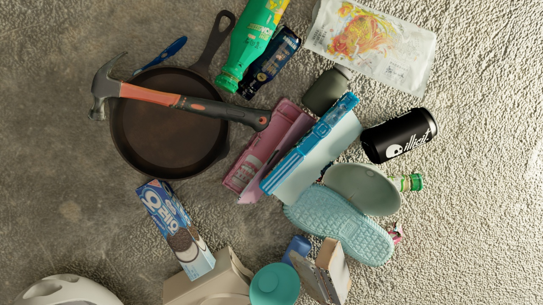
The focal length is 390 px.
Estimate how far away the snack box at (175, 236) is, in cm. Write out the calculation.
Edge pixels: (149, 182), (205, 274)
Actual span ≈ 22.7 cm
Apparent span = √((205 - 149)² + (274 - 182)²) = 108 px
Depth = focal length · actual span / apparent span = 390 · 22.7 / 108 = 82.0 cm
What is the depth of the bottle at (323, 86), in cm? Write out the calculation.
Edge pixels: (346, 67), (309, 110)
Actual span ≈ 11.4 cm
Apparent span = √((346 - 309)² + (110 - 67)²) = 57 px
Depth = focal length · actual span / apparent span = 390 · 11.4 / 57 = 78.0 cm
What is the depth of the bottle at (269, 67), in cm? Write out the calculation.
Edge pixels: (292, 31), (244, 98)
Actual span ≈ 16.3 cm
Apparent span = √((292 - 244)² + (98 - 31)²) = 82 px
Depth = focal length · actual span / apparent span = 390 · 16.3 / 82 = 77.5 cm
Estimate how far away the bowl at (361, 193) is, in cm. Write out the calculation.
Edge pixels: (334, 164), (397, 210)
Actual span ≈ 17.0 cm
Apparent span = √((397 - 334)² + (210 - 164)²) = 78 px
Depth = focal length · actual span / apparent span = 390 · 17.0 / 78 = 85.0 cm
